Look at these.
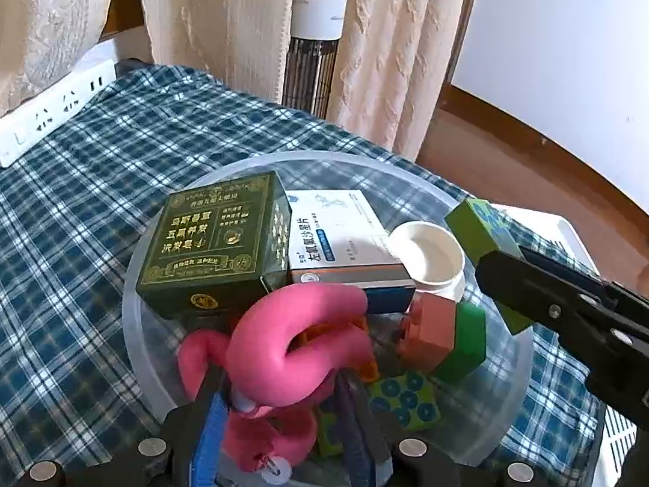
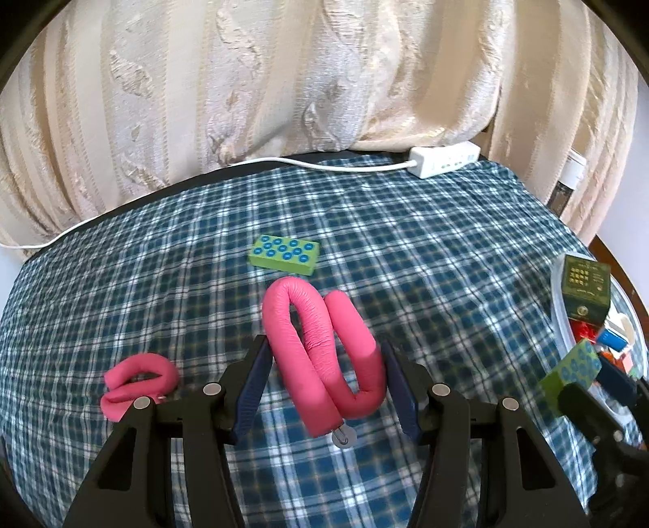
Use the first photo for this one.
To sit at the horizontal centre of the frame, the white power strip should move right.
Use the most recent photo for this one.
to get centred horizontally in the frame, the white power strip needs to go left.
